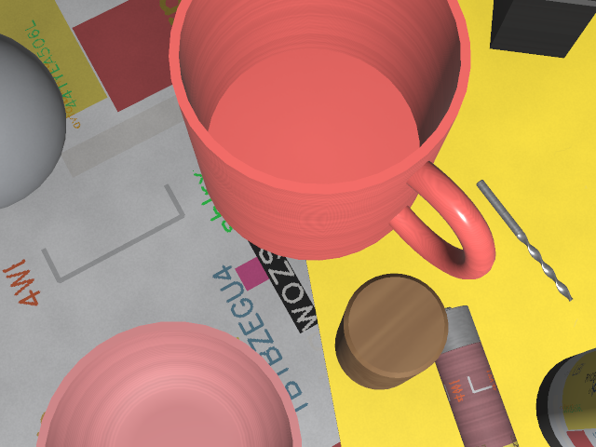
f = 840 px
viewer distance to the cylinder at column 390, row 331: 262 mm
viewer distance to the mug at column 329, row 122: 337 mm
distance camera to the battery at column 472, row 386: 296 mm
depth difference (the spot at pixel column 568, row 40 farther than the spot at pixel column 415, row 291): 68 mm
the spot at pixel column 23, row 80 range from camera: 288 mm
